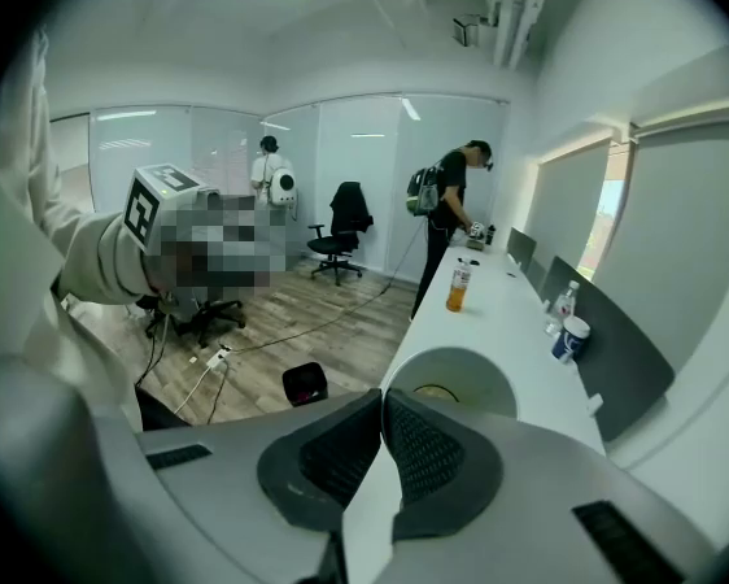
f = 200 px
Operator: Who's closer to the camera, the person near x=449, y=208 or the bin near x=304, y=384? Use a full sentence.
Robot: In this photo, of the person near x=449, y=208 and the bin near x=304, y=384, the one closer to the camera is the bin.
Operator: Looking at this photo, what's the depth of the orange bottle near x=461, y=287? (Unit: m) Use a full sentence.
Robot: As far as I can tell, the orange bottle near x=461, y=287 is 0.66 m from the camera.
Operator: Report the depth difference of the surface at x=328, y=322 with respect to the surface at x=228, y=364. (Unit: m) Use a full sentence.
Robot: Compared with the surface at x=228, y=364, the surface at x=328, y=322 is farther from the lens by 0.52 m.
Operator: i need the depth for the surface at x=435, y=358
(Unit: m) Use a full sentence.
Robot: Relative to the camera, the surface at x=435, y=358 sits at a depth of 0.12 m.
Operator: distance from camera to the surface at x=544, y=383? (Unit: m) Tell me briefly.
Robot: The surface at x=544, y=383 sits 0.39 m from the camera.
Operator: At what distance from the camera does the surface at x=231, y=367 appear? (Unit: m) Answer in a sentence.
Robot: The camera's distance to the surface at x=231, y=367 comes out to 1.28 m.
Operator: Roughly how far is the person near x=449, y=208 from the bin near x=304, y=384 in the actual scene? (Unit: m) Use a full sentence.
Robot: In the real scene, the person near x=449, y=208 and the bin near x=304, y=384 are separated by 1.62 m, point to point.
